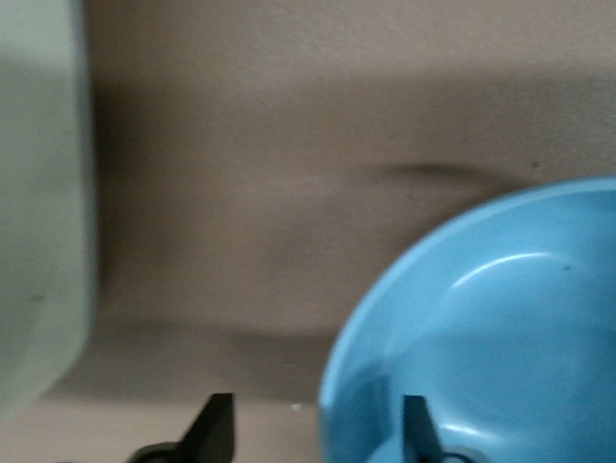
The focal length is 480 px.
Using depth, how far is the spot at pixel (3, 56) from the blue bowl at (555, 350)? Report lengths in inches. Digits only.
7.1
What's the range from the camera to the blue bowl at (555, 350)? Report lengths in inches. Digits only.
6.2
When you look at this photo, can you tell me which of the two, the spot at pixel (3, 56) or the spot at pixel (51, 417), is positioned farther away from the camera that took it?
spot at pixel (51, 417)
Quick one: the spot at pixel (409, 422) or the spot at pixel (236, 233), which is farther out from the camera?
spot at pixel (236, 233)
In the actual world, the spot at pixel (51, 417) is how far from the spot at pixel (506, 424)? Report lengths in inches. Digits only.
7.2
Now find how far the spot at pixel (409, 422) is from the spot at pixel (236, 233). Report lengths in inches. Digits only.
3.4
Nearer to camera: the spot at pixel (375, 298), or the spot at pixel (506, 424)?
spot at pixel (375, 298)
